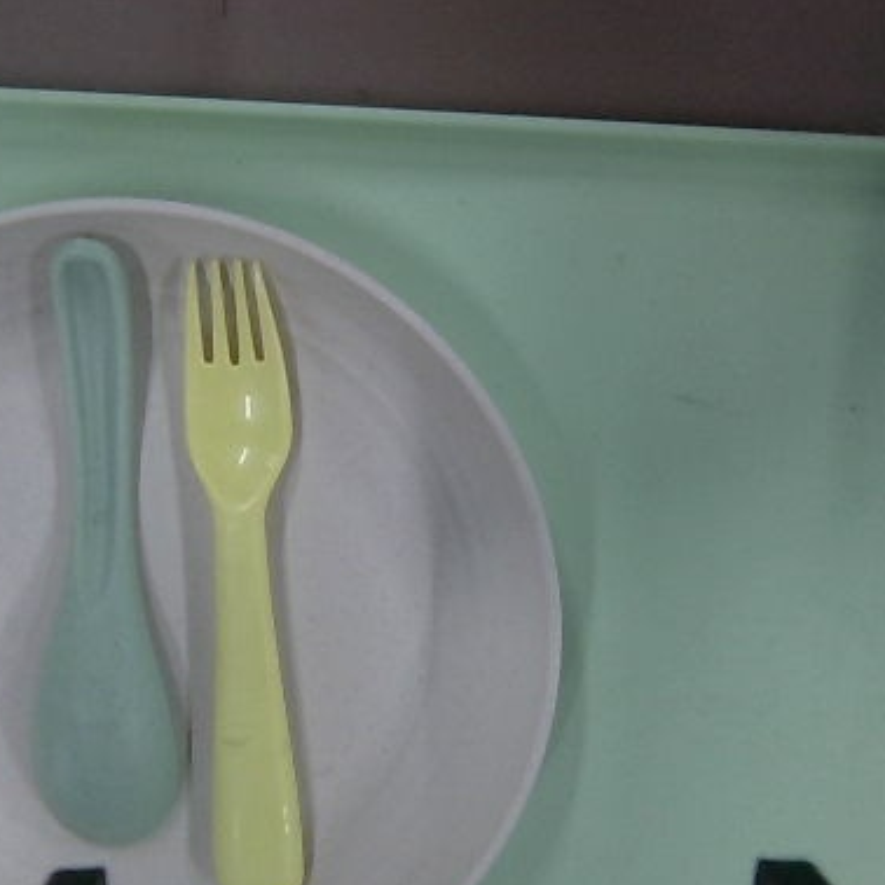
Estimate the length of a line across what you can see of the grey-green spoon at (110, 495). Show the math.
Real size ≈ 14.9 cm
Endpoints: (110, 249), (110, 841)
Apparent size = 841 - 249 = 592 px
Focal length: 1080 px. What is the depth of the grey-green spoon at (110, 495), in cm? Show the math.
Distance = focal length * real size / apparent size = 1080 * 14.9 / 592 = 27.2 cm
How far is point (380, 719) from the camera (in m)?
0.278
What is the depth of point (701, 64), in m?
0.260
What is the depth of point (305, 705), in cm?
27.7
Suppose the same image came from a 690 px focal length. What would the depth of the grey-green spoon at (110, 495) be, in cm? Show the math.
Distance = focal length * real size / apparent size = 690 * 14.9 / 592 = 17.4 cm
